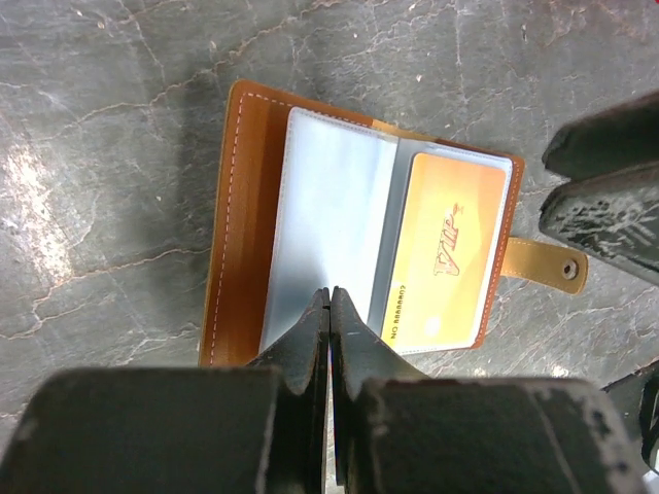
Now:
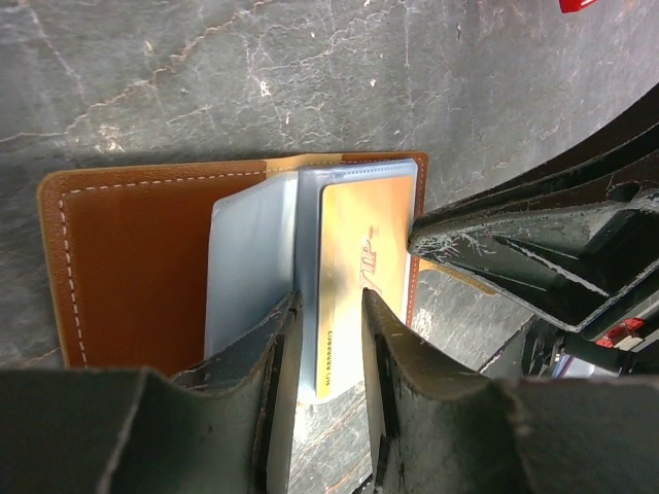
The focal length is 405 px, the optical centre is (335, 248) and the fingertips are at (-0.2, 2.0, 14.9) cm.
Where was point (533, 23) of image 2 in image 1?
[633, 21]
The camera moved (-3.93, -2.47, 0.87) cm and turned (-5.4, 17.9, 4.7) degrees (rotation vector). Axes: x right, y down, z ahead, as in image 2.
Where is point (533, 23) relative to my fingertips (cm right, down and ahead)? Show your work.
Match in image 1: (633, 21)
Lens distortion: small
Corrected for the turn = (633, 21) rotated by (5.4, -17.9, -4.7) degrees = (463, -9)
Parallax in x = 463 - 533 = -70 px
Pixels from centre = 463 - 335 = 128 px
Depth = (focal length * move right - pixels from centre * move ahead) / parallax = (405 * (-3.93) - 128 * 0.87) / (-70) = (-1591.65 - 111.36) / (-70) = -1703.01 / (-70) = 24.3 cm
Right of the camera ~ 12.1 cm
Down from the camera ~ -13.7 cm
From the fingertips = (right, down, depth) - fingertips = (12.1, -13.7, 24.3) - (-0.2, 2.0, 14.9) = (12.3, -15.7, 9.4) cm
Between the fingers? no
